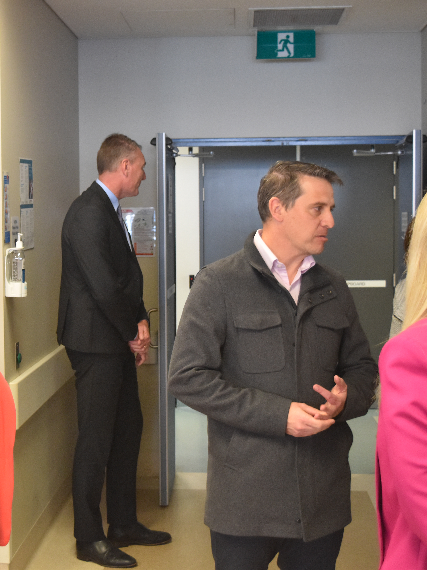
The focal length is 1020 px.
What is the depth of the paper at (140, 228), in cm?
618.2
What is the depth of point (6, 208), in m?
4.247
